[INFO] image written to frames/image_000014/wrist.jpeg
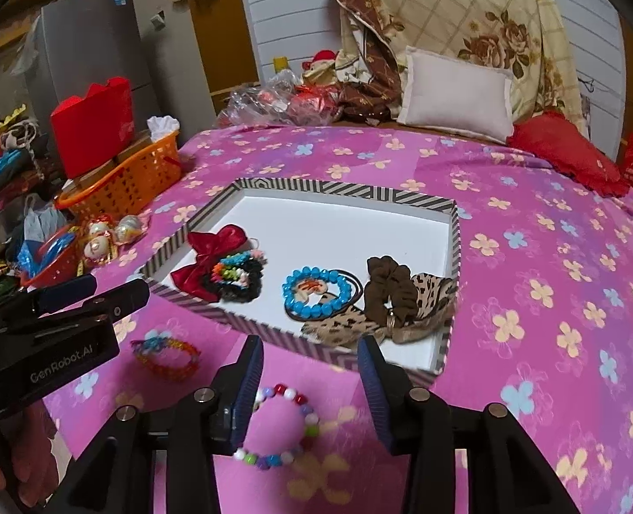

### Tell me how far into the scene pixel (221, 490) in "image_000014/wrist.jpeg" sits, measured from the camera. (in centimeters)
approximately 13.3 cm

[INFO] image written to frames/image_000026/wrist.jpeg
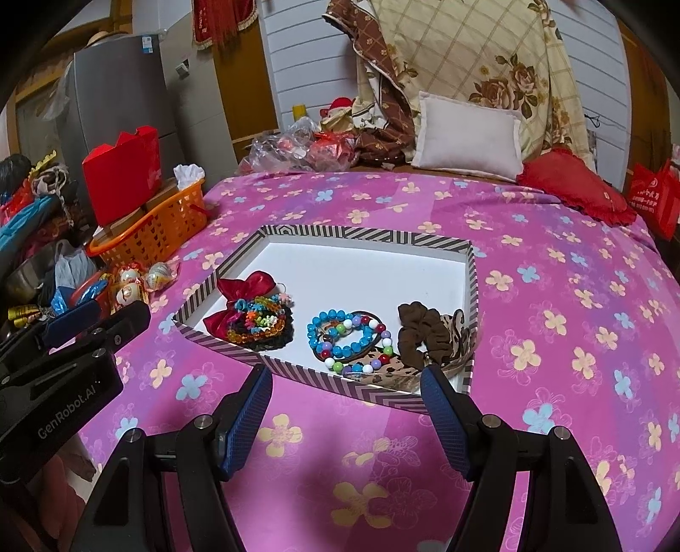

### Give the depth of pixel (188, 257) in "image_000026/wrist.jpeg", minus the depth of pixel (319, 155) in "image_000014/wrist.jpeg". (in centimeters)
-7.9 cm

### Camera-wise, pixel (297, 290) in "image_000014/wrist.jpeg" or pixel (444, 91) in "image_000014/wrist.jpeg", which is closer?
pixel (297, 290) in "image_000014/wrist.jpeg"

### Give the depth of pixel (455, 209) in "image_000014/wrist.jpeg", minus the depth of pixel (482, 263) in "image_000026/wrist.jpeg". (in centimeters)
-5.3 cm

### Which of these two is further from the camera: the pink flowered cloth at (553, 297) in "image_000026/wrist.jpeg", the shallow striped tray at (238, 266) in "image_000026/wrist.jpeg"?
the shallow striped tray

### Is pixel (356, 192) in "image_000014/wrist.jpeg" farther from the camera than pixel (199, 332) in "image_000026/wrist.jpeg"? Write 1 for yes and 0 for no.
1

